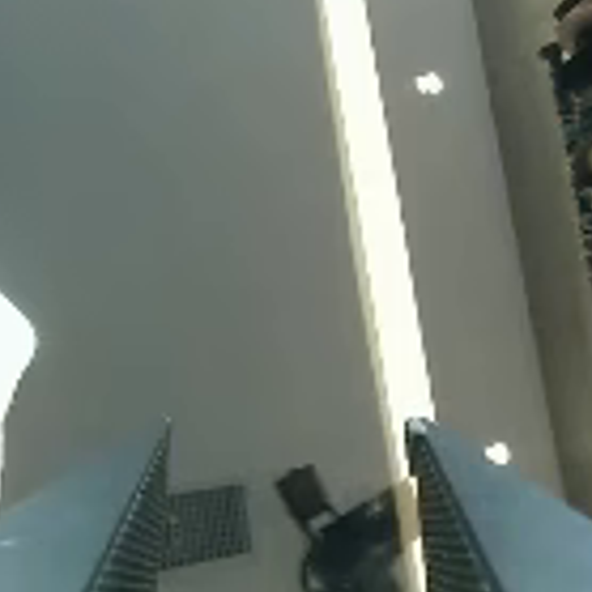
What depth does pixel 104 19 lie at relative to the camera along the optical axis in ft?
1.558

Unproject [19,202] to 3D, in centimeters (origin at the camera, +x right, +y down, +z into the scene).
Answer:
(-11.6, -3.9, 42.9)

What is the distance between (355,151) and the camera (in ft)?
1.840

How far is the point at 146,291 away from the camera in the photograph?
45.4cm

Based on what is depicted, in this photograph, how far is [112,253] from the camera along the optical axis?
0.448 m

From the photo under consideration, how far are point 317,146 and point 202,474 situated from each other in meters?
0.184

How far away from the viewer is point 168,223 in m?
0.469

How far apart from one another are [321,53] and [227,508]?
0.253 metres

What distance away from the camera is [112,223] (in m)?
0.452

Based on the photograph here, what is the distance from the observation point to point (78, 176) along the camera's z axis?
1.470ft

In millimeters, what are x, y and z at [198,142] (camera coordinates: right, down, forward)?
(-47, -74, 491)

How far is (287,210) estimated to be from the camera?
51.5 centimetres

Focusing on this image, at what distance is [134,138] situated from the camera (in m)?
0.469

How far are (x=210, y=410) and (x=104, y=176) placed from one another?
11.6cm

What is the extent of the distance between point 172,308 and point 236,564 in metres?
0.117

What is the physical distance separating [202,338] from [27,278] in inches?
3.35

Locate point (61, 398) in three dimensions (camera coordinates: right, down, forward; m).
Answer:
(-0.096, 0.042, 0.419)

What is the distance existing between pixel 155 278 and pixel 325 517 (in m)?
0.140
